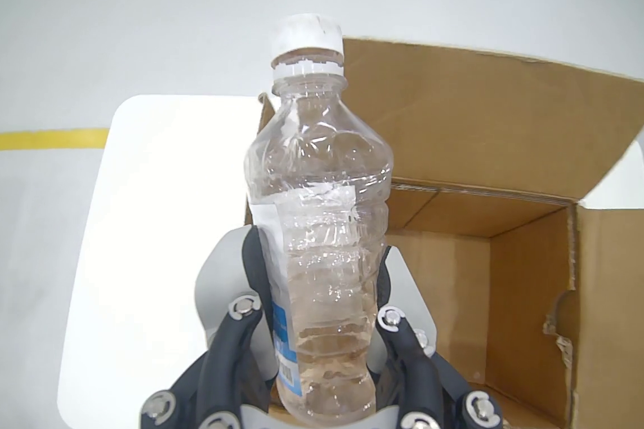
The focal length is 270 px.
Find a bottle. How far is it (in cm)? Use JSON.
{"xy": [318, 171], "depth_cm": 10.1}
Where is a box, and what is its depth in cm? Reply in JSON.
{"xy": [563, 309], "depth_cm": 27.7}
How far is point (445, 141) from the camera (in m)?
0.243
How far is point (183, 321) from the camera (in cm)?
41.9
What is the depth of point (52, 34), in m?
1.229
